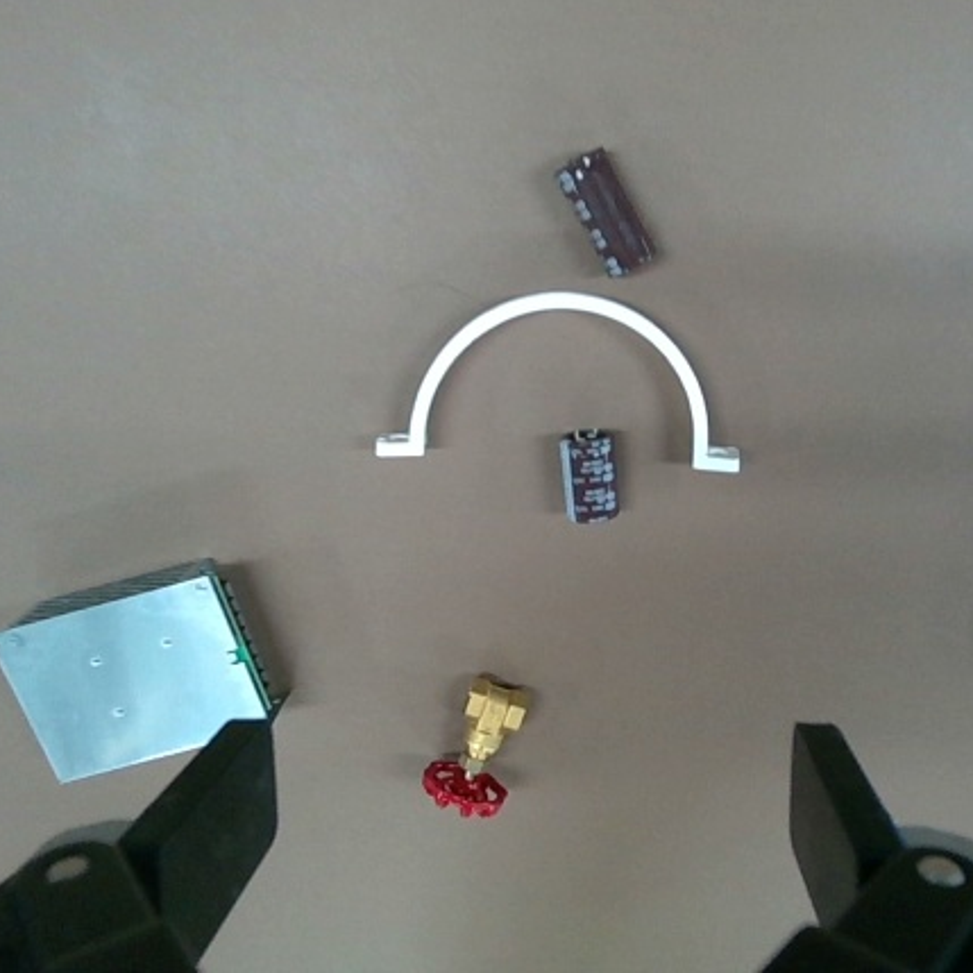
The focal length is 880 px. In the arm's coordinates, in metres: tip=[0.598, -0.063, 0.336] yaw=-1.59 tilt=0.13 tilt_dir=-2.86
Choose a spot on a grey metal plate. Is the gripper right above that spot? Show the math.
Grey metal plate: pixel (128, 667)
Spot straight below the gripper: (546, 422)
Error right in the image ≈ -0.236 m
Error up in the image ≈ -0.127 m
Image right, in the arm's axes = (cos(yaw), sin(yaw)) = (cos(-1.59), sin(-1.59)) = (-0.019, -1.000)
Image up, in the arm's axes = (-sin(yaw), cos(yaw)) = (1.000, -0.019)
Move = error right * image right + error up * image up = -0.236 * (-0.019, -1.000) + (-0.127) * (1.000, -0.019) = (-0.123, 0.238) m
Target = tip + move = (0.598, -0.063) + (-0.123, 0.238) = (0.475, 0.175) m
Length of the move = sqrt((-0.123)^2 + 0.238^2) = 0.268 m
Lined up (within 0.02 m)? 0.268 >= 0.02, so no
